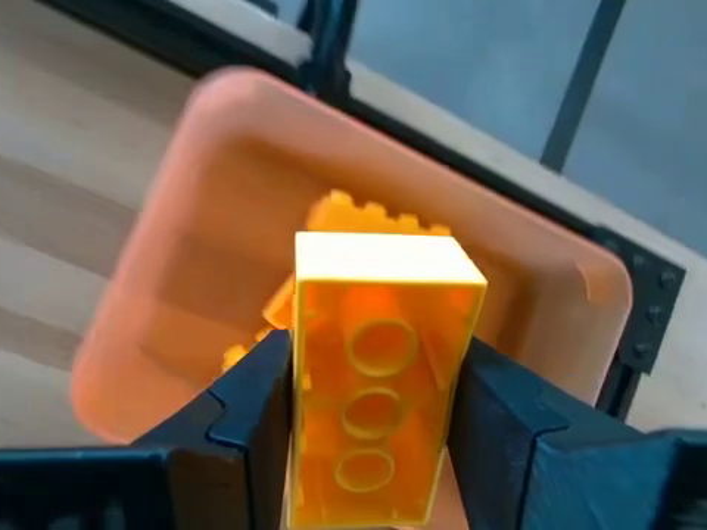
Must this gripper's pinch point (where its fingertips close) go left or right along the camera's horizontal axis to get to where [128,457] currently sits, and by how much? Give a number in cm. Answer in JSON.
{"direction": "left", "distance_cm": 1.9}

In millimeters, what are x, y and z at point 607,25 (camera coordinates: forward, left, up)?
(1387, -708, 672)

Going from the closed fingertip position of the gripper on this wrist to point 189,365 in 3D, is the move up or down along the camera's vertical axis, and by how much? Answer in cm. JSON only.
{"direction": "down", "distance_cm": 2.8}

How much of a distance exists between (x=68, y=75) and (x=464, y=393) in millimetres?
218

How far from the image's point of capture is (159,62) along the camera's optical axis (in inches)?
8.45

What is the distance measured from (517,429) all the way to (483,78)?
52.44 inches

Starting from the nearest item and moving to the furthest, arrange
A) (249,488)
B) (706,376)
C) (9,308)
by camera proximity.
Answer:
(249,488) → (9,308) → (706,376)

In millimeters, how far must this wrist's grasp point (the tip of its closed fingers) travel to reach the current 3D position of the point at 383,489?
30

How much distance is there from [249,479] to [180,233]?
17.0 cm

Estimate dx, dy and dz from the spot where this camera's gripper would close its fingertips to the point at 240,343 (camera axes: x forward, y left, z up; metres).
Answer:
(0.113, 0.056, -0.019)

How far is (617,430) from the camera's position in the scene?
0.213ft

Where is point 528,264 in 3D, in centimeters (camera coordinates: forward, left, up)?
(24.3, -8.6, 0.0)

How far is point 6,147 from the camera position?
196 millimetres

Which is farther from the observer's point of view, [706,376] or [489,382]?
[706,376]

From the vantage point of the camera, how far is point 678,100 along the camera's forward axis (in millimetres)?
1473

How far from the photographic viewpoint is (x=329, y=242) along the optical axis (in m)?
0.091

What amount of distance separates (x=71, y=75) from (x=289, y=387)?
0.642 feet

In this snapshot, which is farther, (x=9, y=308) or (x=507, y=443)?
(x=9, y=308)

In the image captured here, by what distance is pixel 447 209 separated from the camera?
215 millimetres

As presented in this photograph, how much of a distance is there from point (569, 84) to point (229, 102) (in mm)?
1403

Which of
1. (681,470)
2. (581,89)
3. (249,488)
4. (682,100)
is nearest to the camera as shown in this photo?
(681,470)

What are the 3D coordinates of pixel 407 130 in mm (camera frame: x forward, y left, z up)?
(228, -25, 64)

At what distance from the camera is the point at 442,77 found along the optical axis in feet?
4.005

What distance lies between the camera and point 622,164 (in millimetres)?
1403

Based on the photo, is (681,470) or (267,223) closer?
(681,470)

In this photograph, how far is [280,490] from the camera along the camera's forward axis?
86 millimetres

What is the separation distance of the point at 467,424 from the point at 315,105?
4.78 inches
